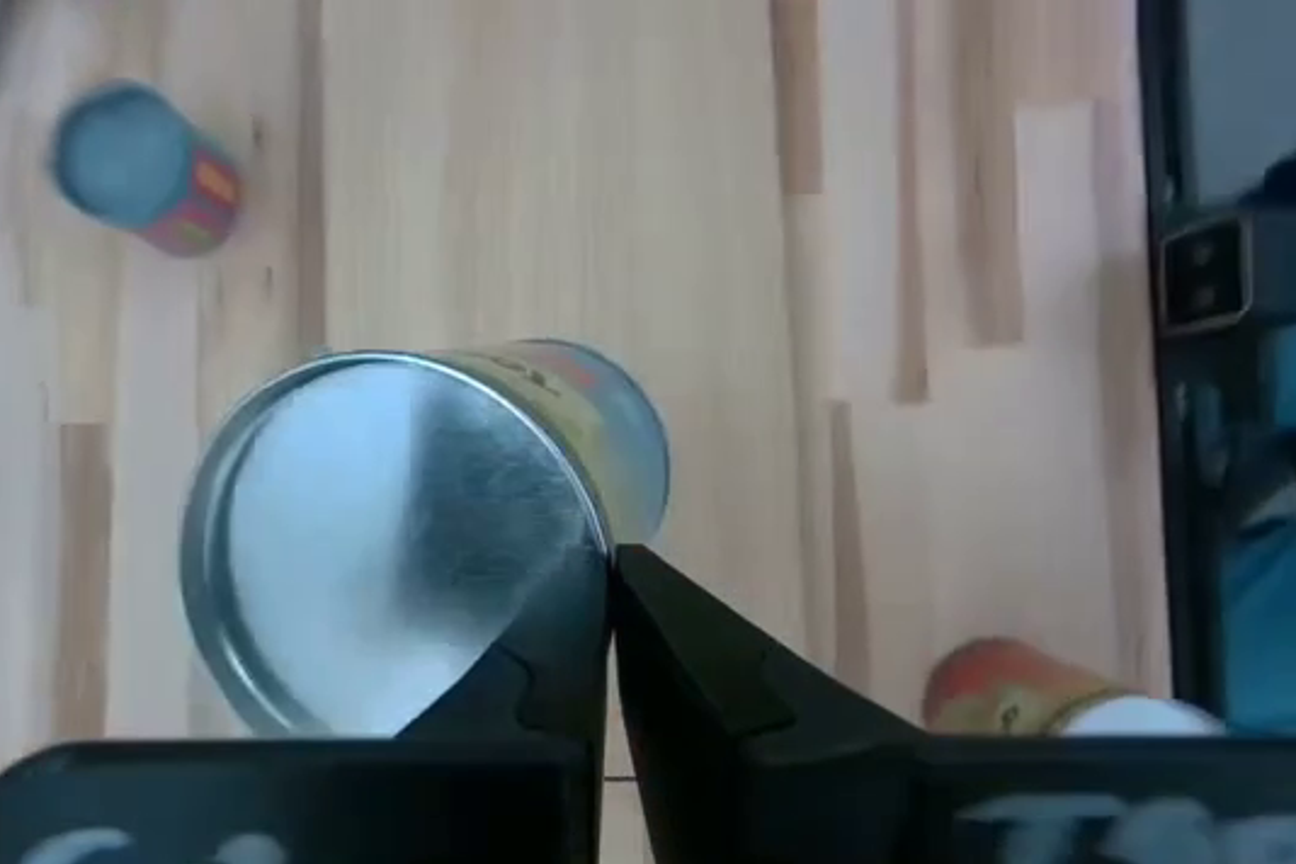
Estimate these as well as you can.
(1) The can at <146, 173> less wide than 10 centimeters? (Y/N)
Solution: Y
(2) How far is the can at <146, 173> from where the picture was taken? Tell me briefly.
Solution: 35.5 centimeters, roughly.
